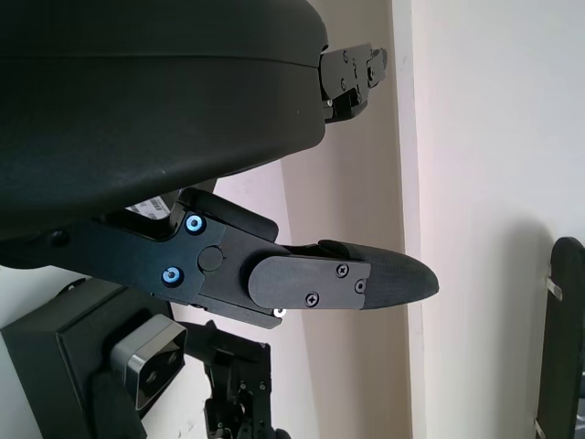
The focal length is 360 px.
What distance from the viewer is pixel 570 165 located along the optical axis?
1.994 feet

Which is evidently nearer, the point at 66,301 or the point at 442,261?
the point at 66,301

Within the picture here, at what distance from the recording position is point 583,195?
62.2 cm

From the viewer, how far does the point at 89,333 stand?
0.19 m

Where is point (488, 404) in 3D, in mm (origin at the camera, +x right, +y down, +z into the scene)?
(435, 417, 785)

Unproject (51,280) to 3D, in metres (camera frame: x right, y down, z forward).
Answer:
(-0.149, 0.040, 0.220)

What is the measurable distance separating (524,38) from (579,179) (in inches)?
10.26

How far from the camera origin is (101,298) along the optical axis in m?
0.21

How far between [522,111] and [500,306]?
0.37m

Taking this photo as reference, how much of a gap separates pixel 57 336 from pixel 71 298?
4.2cm

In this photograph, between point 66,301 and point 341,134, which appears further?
point 341,134

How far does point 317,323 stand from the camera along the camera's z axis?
2.327 feet

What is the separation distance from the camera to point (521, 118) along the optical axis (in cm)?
58.9

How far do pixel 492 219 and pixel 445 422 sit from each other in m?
0.49

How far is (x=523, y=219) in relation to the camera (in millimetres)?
644

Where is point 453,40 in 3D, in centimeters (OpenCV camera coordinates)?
(25.5, -27.6, 56.0)

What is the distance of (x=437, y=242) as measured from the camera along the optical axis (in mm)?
671

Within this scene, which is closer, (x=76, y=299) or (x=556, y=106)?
(x=76, y=299)

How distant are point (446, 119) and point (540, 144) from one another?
0.17 meters

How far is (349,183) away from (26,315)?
0.51m

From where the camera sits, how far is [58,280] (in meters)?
0.23
